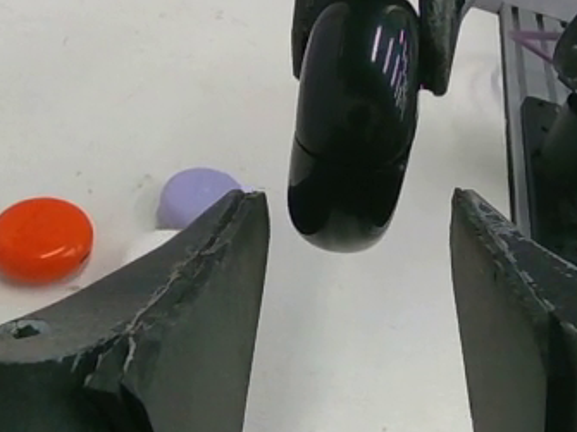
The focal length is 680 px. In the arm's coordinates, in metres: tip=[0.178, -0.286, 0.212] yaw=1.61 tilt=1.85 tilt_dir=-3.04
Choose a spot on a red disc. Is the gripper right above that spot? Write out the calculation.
Red disc: at (42, 238)
Spot straight below the gripper: (355, 205)
Gap right in the image ≈ -0.123 m
Gap up in the image ≈ 0.129 m, ignoring height (the point only appears below the landing spot because of the viewpoint)
Image right, in the arm's axes = (cos(yaw), sin(yaw)) = (cos(1.61), sin(1.61)) = (-0.039, 0.999)
Image up, in the arm's axes = (-sin(yaw), cos(yaw)) = (-0.999, -0.039)
Move = gap right × image right + gap up × image up = -0.123 × (-0.039, 0.999) + 0.129 × (-0.999, -0.039) = (-0.124, -0.128) m
Goal = tip + move = (0.178, -0.286) + (-0.124, -0.128) = (0.054, -0.414) m
Length of the move = √((-0.124)² + (-0.128)²) = 0.178 m
Lined up (within 0.02 m)? 0.178 ≥ 0.02, so no
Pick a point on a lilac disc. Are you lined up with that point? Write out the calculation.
Lilac disc: at (192, 190)
Spot straight below the gripper: (355, 205)
Gap right in the image ≈ -0.060 m
Gap up in the image ≈ 0.182 m
Image right, in the arm's axes = (cos(yaw), sin(yaw)) = (cos(1.61), sin(1.61)) = (-0.039, 0.999)
Image up, in the arm's axes = (-sin(yaw), cos(yaw)) = (-0.999, -0.039)
Move = gap right × image right + gap up × image up = -0.060 × (-0.039, 0.999) + 0.182 × (-0.999, -0.039) = (-0.179, -0.067) m
Goal = tip + move = (0.178, -0.286) + (-0.179, -0.067) = (-0.001, -0.353) m
Length of the move = √((-0.179)² + (-0.067)²) = 0.191 m
Lined up (within 0.02 m)? 0.191 ≥ 0.02, so no
